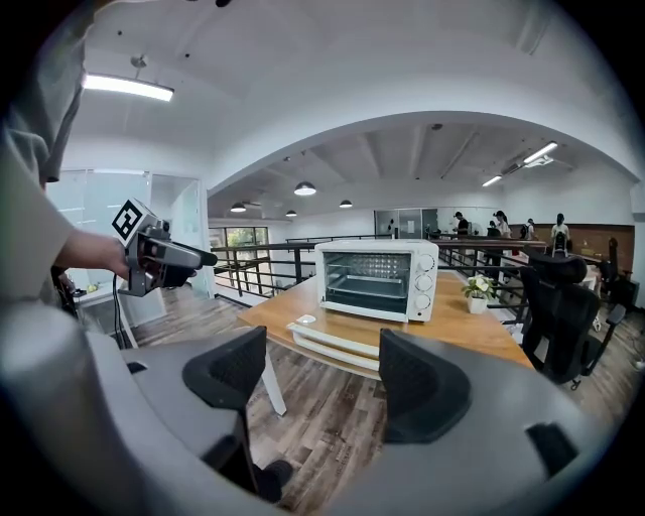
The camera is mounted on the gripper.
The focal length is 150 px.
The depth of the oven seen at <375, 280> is 71 centimeters.
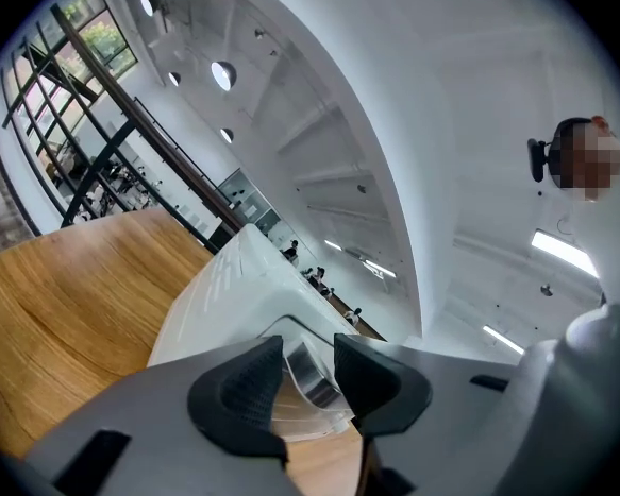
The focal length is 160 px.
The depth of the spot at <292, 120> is 336 centimeters.
